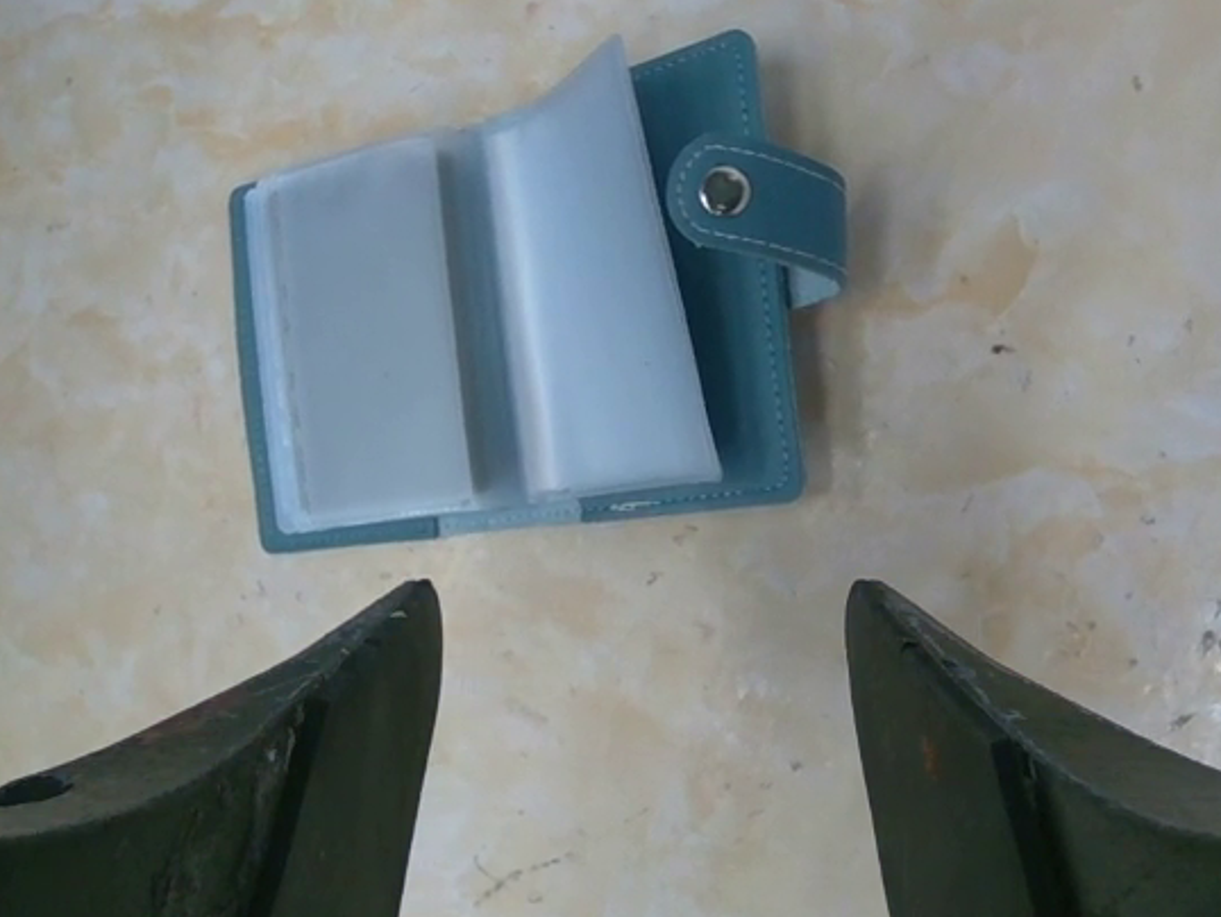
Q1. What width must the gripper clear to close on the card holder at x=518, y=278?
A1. 0.100 m

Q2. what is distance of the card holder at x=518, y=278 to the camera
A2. 0.238 m

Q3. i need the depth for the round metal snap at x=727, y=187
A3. 0.189 m

